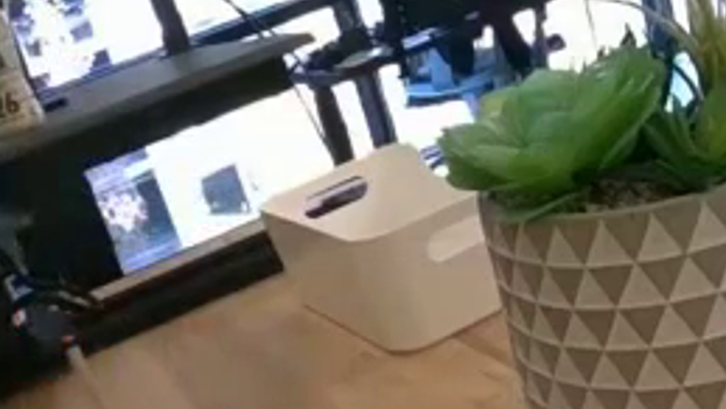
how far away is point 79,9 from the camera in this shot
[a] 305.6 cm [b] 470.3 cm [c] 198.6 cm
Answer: a
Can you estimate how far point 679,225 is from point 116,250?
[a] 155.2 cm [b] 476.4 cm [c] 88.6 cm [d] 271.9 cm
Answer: c
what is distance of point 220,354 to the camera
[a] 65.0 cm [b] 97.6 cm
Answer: a
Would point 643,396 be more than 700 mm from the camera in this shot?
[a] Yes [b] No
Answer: b
